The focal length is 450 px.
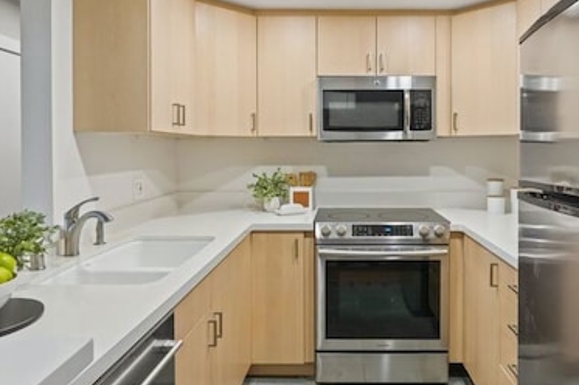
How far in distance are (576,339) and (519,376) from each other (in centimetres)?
44

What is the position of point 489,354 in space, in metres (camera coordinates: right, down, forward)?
(0.93, 0.74, 2.03)

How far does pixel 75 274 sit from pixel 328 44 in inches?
72.0

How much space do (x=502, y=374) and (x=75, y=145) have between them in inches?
80.7

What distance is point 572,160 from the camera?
3.19ft

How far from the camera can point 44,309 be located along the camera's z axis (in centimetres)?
124

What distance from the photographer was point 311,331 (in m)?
2.55

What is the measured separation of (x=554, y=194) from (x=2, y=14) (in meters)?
3.10

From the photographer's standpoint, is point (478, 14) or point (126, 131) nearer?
point (126, 131)

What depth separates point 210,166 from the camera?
3.17 meters

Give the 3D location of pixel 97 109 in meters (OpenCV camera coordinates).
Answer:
(-0.80, -0.36, 1.97)

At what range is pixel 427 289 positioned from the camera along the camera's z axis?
7.96 feet

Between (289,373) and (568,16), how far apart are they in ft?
7.61

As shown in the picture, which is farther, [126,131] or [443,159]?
[443,159]

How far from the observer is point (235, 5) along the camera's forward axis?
2.66 meters

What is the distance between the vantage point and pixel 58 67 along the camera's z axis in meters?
1.87

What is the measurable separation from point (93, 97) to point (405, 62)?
5.67ft

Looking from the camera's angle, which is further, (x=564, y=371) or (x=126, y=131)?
(x=126, y=131)

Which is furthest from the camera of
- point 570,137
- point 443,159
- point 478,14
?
point 443,159

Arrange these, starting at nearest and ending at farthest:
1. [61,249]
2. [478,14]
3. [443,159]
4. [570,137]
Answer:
[570,137]
[61,249]
[478,14]
[443,159]

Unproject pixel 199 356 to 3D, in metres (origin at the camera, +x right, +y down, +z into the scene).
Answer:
(-0.31, 0.58, 1.71)

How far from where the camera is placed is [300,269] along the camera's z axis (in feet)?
8.29

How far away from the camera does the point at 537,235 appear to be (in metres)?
1.19
